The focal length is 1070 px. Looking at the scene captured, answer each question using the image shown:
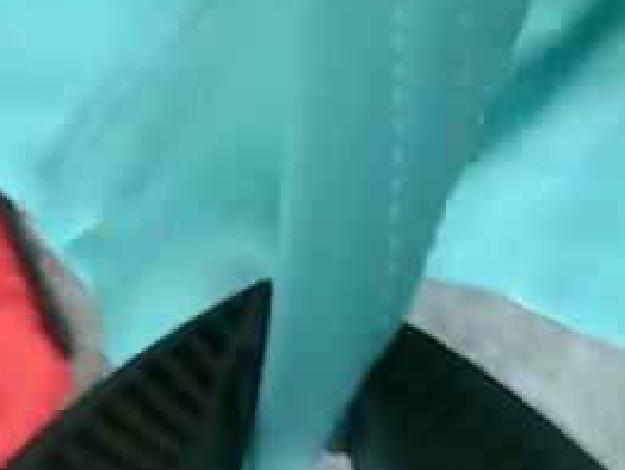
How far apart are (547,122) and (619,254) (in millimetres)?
30

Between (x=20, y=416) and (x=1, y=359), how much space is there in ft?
0.044

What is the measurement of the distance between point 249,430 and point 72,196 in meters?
0.107

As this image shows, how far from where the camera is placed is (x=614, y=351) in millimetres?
232

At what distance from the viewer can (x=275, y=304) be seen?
129 mm

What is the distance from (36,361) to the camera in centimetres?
23.9

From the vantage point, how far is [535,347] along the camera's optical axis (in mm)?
236

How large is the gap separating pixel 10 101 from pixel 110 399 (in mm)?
124

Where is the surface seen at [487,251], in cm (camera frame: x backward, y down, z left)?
(-20.7, 0.3, -3.4)

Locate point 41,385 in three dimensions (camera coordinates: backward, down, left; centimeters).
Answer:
(-24.1, 3.2, 5.8)

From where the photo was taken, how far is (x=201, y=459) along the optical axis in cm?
10.4

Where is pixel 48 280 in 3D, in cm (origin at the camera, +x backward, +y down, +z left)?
(-24.8, 1.0, 5.9)

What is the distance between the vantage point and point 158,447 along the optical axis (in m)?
0.105

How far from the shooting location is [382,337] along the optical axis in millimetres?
130

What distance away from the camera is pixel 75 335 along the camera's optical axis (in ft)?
0.828

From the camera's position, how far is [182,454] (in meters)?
0.104

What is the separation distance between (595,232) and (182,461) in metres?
0.123
